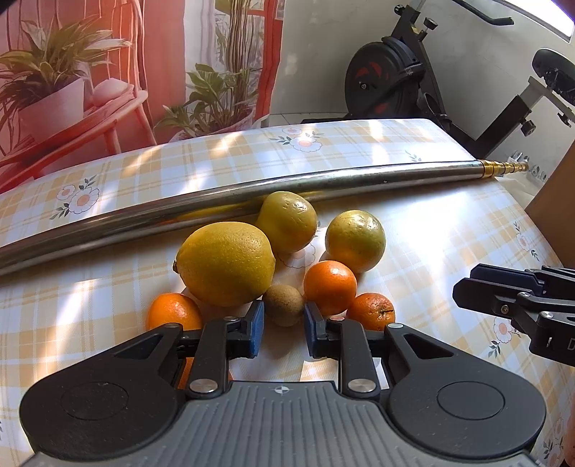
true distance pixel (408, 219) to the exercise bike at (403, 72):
90.9 cm
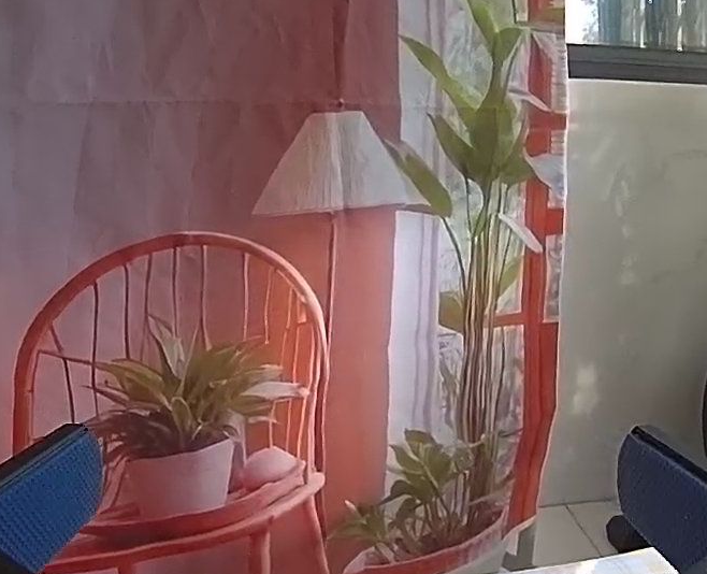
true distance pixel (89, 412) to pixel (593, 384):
126.1 cm
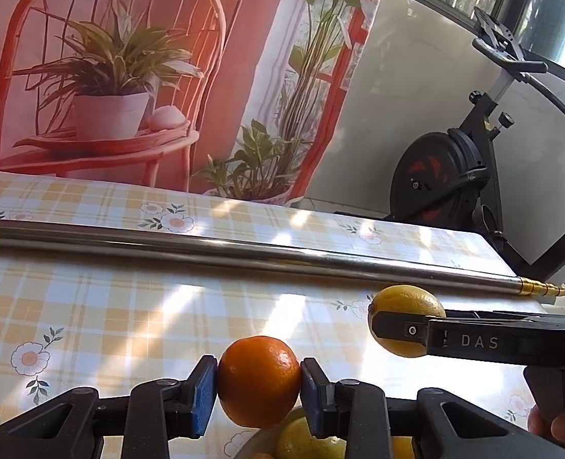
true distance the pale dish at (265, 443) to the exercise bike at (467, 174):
120.9 cm
